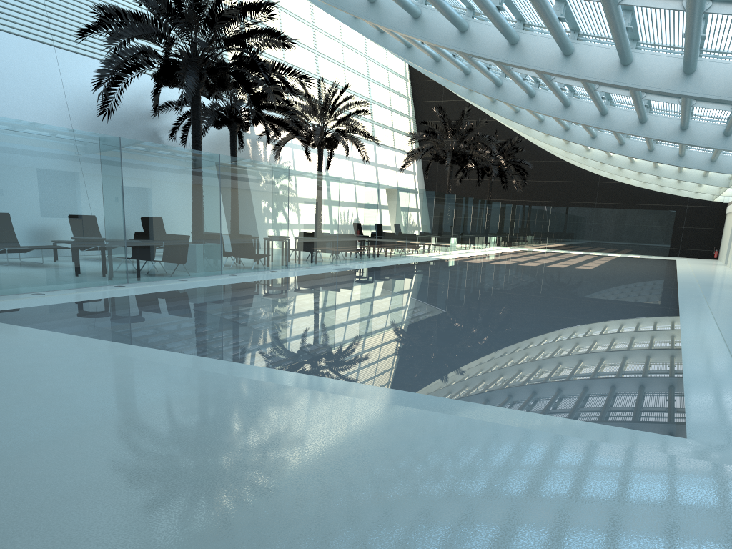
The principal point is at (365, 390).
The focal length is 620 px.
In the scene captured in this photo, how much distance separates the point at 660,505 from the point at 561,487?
0.52 m

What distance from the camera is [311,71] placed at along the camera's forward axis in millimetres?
30278

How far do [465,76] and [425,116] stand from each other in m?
27.2

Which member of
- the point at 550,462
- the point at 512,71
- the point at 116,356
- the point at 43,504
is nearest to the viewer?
the point at 43,504

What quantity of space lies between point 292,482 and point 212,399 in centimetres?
173

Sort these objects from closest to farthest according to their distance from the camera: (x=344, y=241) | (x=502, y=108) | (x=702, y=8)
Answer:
1. (x=702, y=8)
2. (x=344, y=241)
3. (x=502, y=108)

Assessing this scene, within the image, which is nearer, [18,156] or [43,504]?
[43,504]

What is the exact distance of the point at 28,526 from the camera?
113 inches

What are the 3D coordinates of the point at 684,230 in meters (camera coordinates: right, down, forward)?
(18.95, -9.52, 37.08)

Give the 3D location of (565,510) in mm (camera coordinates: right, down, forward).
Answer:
(1054, 637, 3301)

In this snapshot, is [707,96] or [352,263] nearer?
[707,96]

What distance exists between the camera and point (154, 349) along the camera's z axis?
6.79m

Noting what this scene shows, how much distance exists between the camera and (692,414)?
5.29 meters

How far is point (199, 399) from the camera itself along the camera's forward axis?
194 inches

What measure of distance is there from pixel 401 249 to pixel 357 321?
15356mm

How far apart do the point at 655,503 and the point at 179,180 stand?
1192 centimetres

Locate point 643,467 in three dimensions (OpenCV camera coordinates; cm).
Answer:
(177, 49, 396)

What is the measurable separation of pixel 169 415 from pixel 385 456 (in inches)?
65.7

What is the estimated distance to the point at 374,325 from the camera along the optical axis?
29.4 ft

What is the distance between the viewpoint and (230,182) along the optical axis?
14.3m

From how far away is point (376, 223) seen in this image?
849 inches

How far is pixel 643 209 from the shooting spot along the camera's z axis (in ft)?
120
